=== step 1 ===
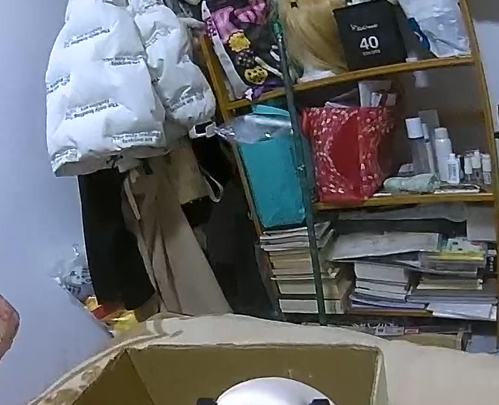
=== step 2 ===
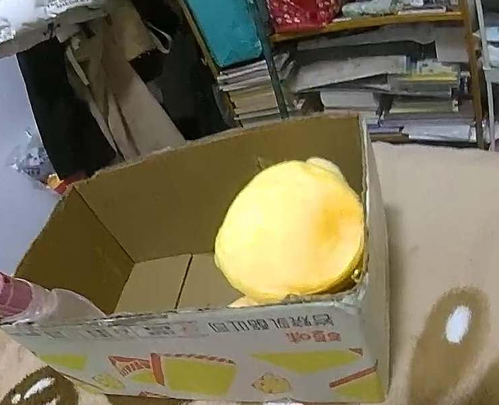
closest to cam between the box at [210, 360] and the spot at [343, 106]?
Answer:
the box at [210, 360]
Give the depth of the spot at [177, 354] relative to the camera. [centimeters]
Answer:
21.2 cm
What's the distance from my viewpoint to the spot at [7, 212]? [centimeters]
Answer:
118.4 cm
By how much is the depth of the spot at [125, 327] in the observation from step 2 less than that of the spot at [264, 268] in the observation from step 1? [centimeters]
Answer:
105.9 cm
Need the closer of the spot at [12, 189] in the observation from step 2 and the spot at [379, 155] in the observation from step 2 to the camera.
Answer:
the spot at [379, 155] in the observation from step 2
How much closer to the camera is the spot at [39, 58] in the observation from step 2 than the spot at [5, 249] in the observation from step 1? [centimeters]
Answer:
16.8 cm
